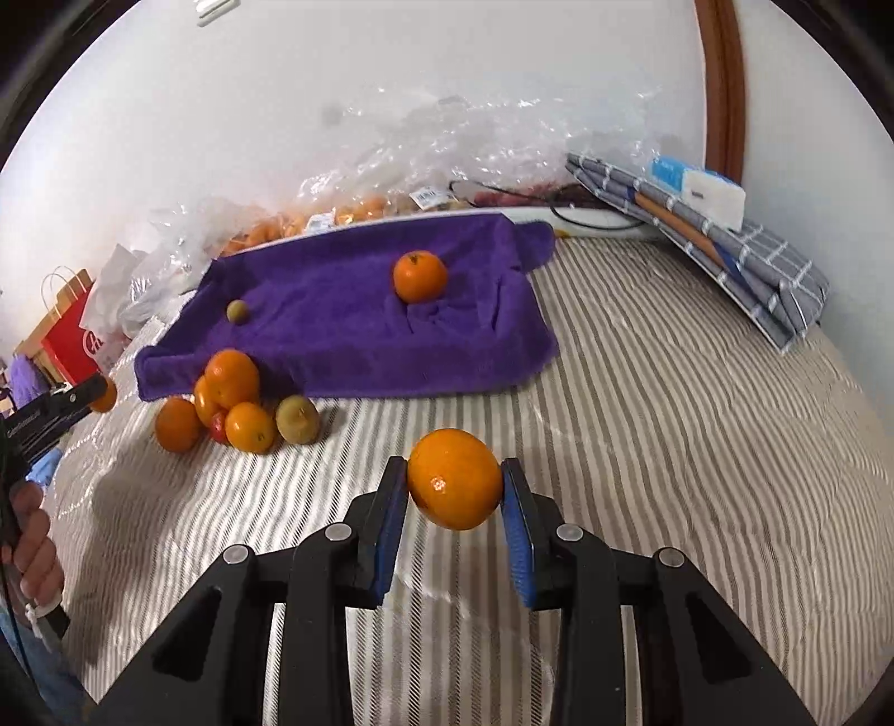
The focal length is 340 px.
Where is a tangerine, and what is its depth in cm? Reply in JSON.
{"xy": [420, 276], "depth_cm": 24.7}
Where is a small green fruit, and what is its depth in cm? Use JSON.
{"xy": [237, 311], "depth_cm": 28.7}
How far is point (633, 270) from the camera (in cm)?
28.9
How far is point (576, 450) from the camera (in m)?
0.167
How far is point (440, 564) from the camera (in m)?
0.135
